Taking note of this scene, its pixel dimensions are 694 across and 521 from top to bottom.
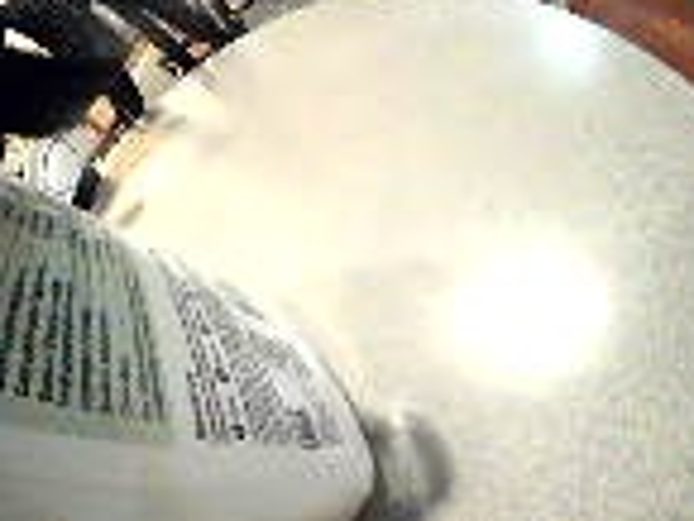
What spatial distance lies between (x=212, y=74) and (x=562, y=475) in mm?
352

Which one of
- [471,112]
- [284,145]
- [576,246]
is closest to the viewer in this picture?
[576,246]

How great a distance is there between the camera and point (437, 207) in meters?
0.109

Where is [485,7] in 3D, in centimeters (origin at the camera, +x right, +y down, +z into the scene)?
(6.4, -11.6, 14.1)

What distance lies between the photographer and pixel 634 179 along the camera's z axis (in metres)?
0.080

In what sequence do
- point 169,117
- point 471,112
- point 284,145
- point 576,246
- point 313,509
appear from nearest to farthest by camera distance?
point 313,509 < point 576,246 < point 471,112 < point 284,145 < point 169,117

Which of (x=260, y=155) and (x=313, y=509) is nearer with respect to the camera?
(x=313, y=509)

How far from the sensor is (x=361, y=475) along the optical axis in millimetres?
76

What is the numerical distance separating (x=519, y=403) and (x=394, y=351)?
35 mm

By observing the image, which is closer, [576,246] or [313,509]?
[313,509]

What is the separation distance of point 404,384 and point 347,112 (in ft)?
0.389

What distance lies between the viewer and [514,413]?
0.241 ft

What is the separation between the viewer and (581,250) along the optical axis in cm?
8.1

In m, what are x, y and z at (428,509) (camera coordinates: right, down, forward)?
(0.020, 0.058, 0.072)

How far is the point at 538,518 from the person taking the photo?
60 mm

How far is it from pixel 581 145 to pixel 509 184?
0.025 metres

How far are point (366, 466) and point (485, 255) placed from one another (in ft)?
0.205

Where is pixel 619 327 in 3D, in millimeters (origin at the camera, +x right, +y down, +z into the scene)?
(62, 13, 69)

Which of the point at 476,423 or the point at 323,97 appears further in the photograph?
the point at 323,97

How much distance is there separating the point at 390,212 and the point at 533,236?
4.6 centimetres

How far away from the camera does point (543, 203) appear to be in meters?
0.092

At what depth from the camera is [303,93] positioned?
0.184 metres

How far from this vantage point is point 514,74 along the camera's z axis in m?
0.116
